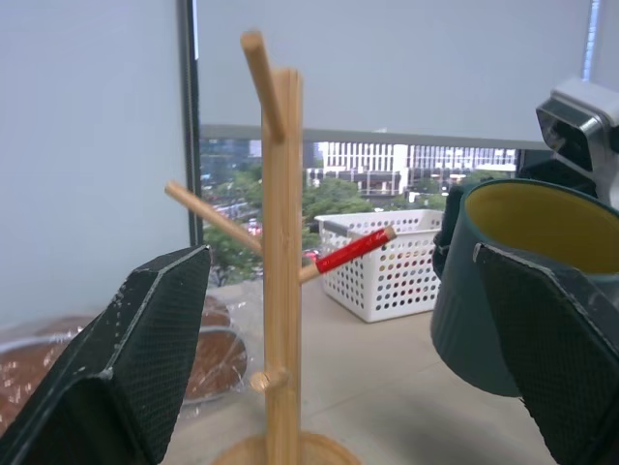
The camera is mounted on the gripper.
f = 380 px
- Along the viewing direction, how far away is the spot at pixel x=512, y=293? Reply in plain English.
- Close to 8.3 cm.
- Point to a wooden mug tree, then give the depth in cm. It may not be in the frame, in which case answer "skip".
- x=281, y=282, 22.4 cm
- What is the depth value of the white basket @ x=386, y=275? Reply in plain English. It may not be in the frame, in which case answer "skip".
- 56.0 cm or so.
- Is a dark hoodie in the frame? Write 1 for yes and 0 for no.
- 0
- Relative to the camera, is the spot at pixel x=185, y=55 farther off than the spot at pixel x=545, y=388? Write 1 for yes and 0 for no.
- 1
